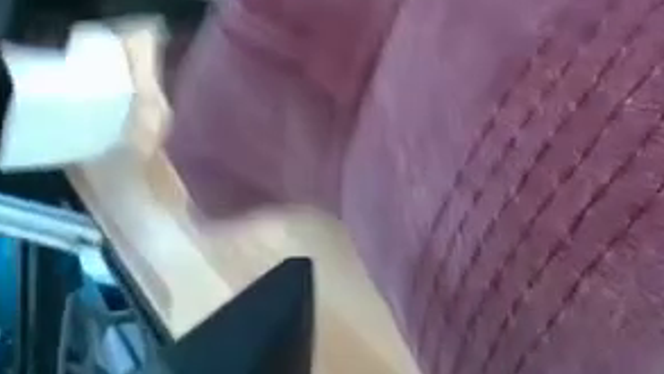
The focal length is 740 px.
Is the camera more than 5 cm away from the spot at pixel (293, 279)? Yes.
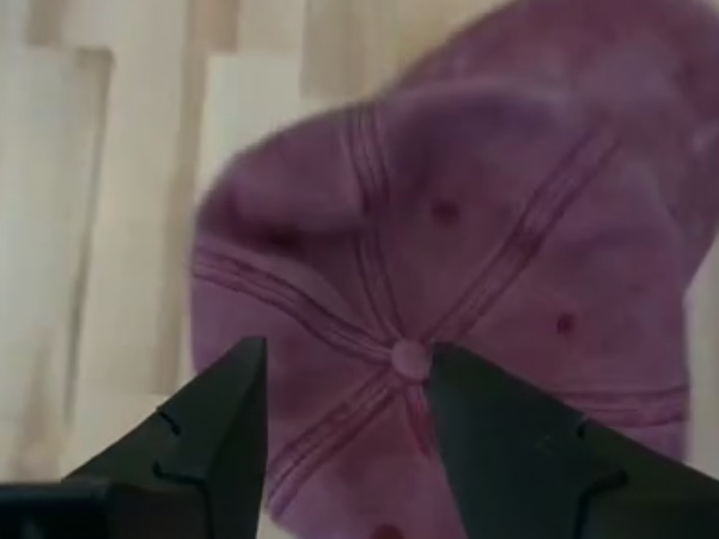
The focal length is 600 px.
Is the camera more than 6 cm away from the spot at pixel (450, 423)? Yes.
